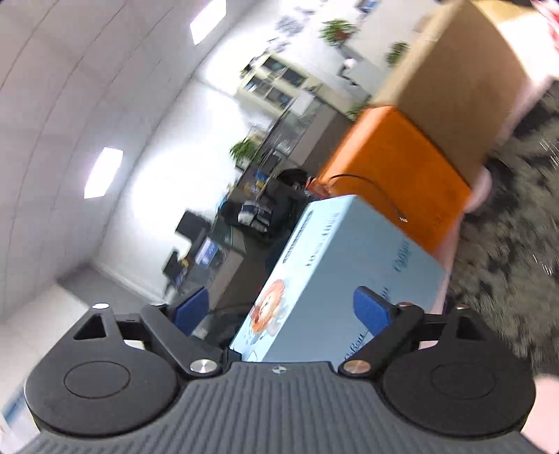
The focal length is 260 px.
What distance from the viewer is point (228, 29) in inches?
128.10

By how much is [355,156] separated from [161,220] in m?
3.744

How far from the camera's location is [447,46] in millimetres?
336

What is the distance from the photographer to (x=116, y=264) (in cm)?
356.4

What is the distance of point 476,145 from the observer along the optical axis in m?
0.421

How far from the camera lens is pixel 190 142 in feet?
11.789

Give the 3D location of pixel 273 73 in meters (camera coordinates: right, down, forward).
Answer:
(-0.106, -2.426, 3.457)

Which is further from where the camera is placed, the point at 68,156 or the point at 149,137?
the point at 149,137

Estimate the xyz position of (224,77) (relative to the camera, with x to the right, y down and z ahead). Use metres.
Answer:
(-0.853, -2.390, 3.461)

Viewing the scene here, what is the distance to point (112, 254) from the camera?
11.637ft

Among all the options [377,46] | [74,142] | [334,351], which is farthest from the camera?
[377,46]

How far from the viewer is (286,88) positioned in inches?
137.60

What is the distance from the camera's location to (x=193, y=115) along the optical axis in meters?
3.536

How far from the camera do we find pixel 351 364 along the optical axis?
63mm

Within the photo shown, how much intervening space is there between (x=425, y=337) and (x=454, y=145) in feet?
1.656

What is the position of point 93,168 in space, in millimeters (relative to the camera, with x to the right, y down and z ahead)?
(-2294, -785, 2542)

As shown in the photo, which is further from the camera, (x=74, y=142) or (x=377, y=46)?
(x=377, y=46)

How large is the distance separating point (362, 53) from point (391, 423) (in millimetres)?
3664

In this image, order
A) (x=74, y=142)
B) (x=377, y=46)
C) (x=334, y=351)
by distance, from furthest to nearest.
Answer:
(x=377, y=46)
(x=74, y=142)
(x=334, y=351)

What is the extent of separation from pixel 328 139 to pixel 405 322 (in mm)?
3441

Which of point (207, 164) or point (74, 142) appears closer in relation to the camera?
point (74, 142)

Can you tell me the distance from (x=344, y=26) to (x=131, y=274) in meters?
4.915

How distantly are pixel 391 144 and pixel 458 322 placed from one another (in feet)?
1.372
